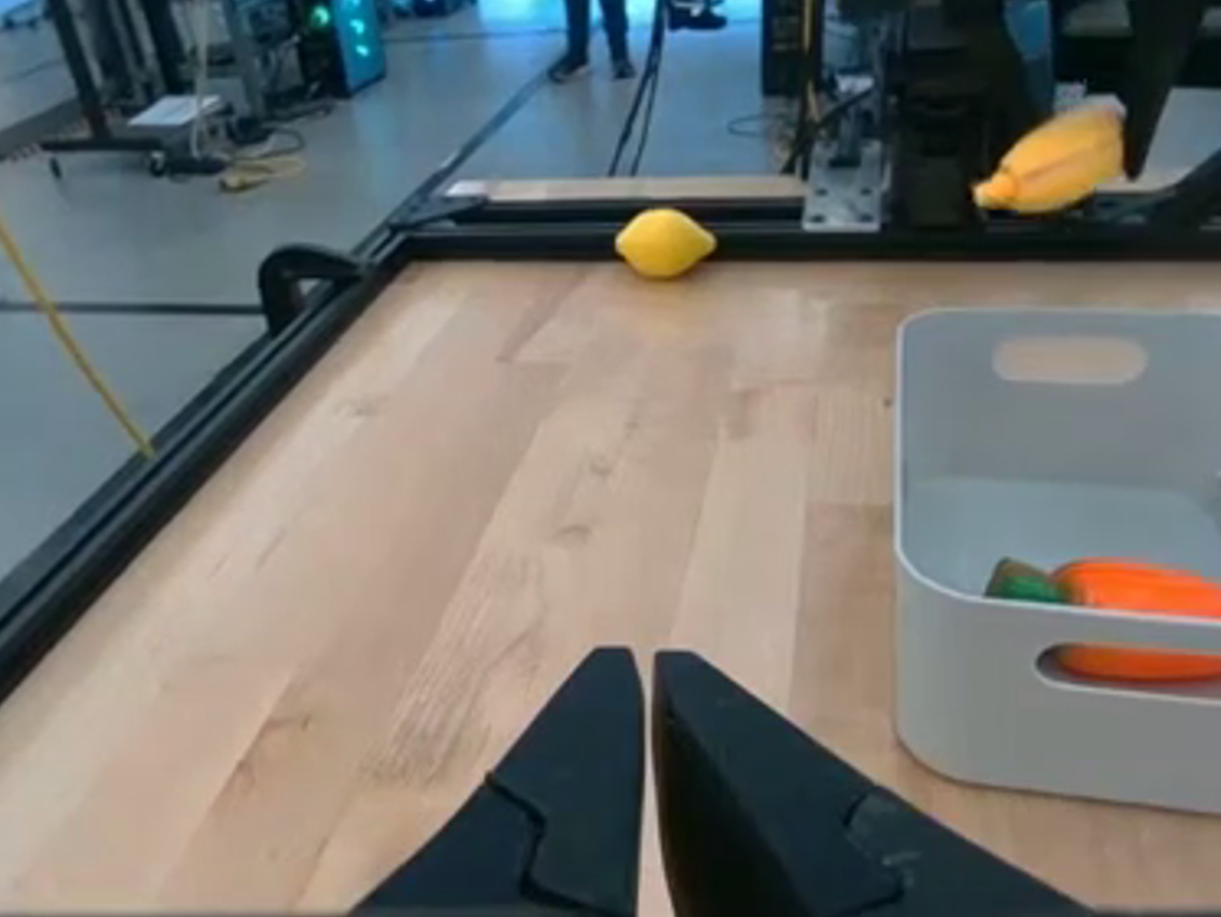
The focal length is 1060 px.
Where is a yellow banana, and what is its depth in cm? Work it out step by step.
Location: (1058, 162)
Opposite edges: (1034, 131), (1071, 205)
Size in the image = sqrt((1071 - 1034)^2 + (205 - 131)^2) = 83 px
True size ≈ 3.3 cm
Depth = focal length * true size / size in the image = 1060 * 3.3 / 83 = 42.1 cm
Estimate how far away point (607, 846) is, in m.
0.066
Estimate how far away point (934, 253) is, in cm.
69.3
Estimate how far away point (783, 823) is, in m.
0.069
